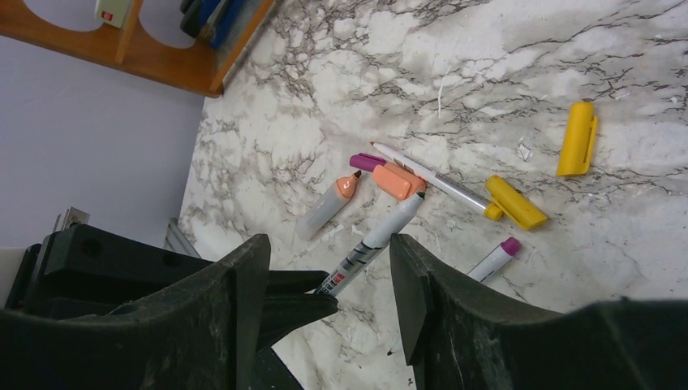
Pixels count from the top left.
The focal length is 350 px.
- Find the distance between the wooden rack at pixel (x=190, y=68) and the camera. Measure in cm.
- 57.5 cm
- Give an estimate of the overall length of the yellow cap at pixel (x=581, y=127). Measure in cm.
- 4.1 cm
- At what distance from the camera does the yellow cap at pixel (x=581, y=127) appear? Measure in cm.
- 19.1 cm
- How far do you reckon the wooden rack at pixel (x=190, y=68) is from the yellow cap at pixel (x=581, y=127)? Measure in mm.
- 571 mm
